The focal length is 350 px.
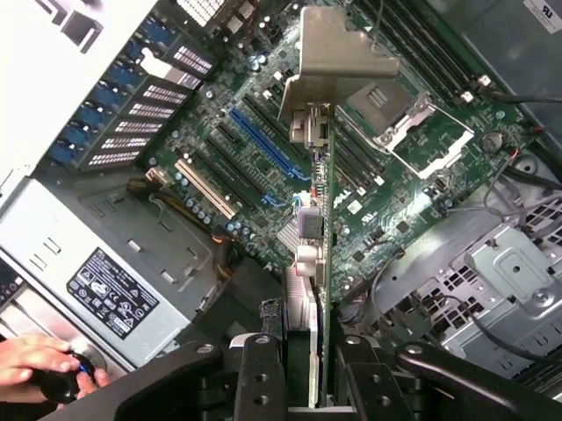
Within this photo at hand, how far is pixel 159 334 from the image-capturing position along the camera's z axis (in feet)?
0.904

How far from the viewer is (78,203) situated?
0.275m

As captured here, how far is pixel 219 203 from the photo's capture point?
0.383 meters

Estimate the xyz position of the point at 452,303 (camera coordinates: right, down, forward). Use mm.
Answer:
(181, 93, 360)

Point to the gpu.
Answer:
(321, 211)

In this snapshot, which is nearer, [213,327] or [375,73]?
[375,73]

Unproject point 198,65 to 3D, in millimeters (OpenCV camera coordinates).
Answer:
(-77, -141, 324)

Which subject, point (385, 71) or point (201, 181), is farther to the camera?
point (201, 181)

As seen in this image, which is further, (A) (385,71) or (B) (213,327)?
(B) (213,327)

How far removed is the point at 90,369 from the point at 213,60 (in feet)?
1.404

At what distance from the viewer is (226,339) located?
27.9 cm

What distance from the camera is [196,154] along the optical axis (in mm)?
379

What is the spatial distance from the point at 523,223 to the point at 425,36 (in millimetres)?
219

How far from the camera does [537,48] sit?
0.861ft

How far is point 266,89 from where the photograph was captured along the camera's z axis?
363mm

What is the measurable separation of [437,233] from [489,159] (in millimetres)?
95

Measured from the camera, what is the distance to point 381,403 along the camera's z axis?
78 millimetres

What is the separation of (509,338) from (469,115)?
0.219m
